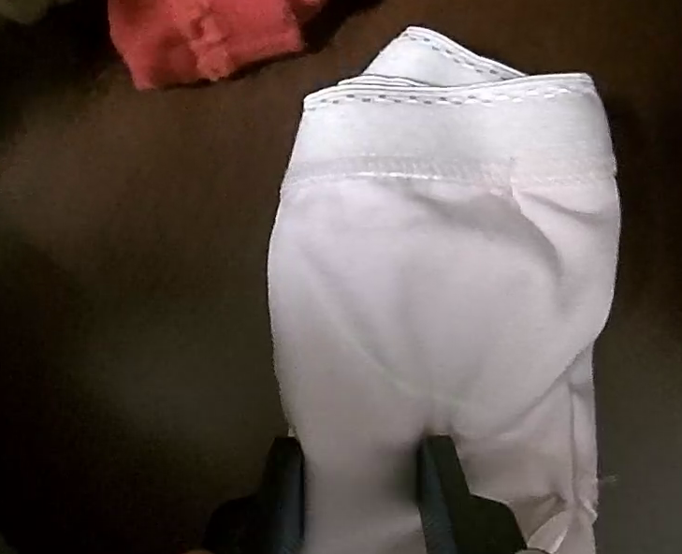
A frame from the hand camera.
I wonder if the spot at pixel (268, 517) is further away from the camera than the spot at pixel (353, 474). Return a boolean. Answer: False
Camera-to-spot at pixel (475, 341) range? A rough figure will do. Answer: About 108 millimeters.
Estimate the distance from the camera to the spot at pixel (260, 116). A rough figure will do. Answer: About 166 millimeters.
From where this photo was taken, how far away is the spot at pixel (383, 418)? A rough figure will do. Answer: 108 millimeters.
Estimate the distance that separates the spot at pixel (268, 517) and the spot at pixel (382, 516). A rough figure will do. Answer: About 31 millimeters apart.
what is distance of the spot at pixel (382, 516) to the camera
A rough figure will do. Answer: The depth is 108 millimeters.
